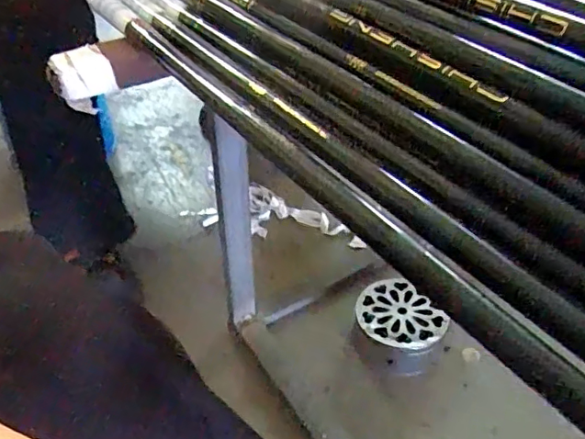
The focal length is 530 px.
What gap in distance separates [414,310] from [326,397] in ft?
0.606

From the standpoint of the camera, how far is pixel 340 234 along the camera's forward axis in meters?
0.986

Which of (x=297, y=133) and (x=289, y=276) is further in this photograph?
(x=289, y=276)

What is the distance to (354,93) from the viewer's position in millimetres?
312

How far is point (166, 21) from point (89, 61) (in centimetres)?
6.6

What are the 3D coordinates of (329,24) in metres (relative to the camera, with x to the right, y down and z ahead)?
(0.024, -0.130, 0.354)

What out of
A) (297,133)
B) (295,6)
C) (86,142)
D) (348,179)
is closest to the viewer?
(348,179)

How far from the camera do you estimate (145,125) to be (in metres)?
1.246

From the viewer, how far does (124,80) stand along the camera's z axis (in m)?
0.415

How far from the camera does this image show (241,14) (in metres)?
0.387

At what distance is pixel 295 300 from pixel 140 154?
538 millimetres

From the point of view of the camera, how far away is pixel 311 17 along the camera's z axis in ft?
1.193

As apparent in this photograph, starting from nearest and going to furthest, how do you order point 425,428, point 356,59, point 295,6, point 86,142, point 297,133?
1. point 297,133
2. point 356,59
3. point 295,6
4. point 425,428
5. point 86,142

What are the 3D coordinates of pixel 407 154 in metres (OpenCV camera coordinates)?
(0.061, -0.034, 0.281)

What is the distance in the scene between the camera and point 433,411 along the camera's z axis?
2.450ft

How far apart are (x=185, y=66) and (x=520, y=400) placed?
2.089 ft

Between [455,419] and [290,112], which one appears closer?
[290,112]

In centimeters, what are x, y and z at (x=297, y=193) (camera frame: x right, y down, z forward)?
(0.9, -5.2, 105.2)

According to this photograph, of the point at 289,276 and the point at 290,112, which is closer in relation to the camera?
the point at 290,112

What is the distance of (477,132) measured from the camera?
0.279 meters

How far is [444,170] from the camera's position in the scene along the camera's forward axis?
0.871 ft

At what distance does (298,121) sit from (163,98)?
110.1cm

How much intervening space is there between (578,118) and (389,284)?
1.947ft
